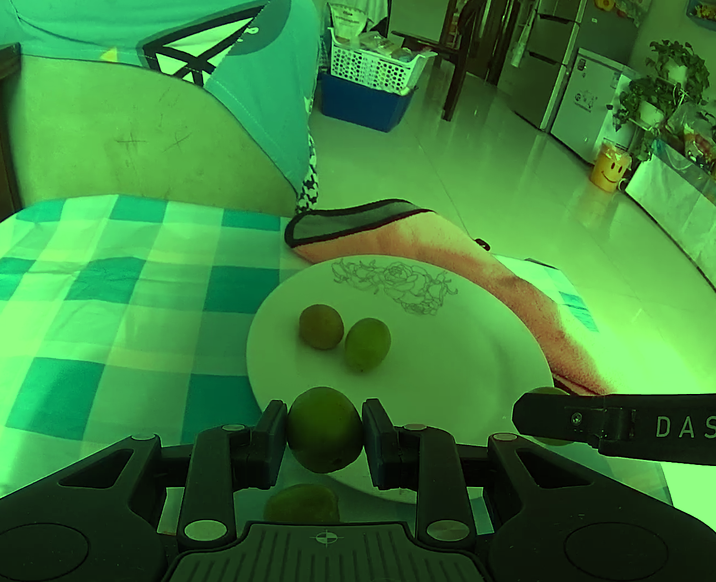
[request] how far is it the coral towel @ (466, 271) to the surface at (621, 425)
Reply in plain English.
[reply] Estimated: 0.249 m.
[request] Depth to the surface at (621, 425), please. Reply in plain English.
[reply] Close to 0.102 m.
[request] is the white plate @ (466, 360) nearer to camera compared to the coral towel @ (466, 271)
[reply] Yes
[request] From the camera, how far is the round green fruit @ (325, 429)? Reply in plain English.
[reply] Roughly 0.134 m from the viewpoint.
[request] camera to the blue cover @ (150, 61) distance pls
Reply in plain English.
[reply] 0.286 m, roughly.
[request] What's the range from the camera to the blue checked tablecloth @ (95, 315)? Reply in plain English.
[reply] Its depth is about 0.249 m.
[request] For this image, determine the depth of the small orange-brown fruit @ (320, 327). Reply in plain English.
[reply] It's 0.253 m away.
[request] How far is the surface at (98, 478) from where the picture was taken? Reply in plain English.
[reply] Its depth is about 0.069 m.
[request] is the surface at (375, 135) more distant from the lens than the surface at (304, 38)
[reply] Yes
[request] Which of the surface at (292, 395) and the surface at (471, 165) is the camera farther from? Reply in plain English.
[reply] Probably the surface at (471, 165).
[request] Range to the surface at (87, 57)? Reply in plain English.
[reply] The surface at (87, 57) sits about 0.269 m away.
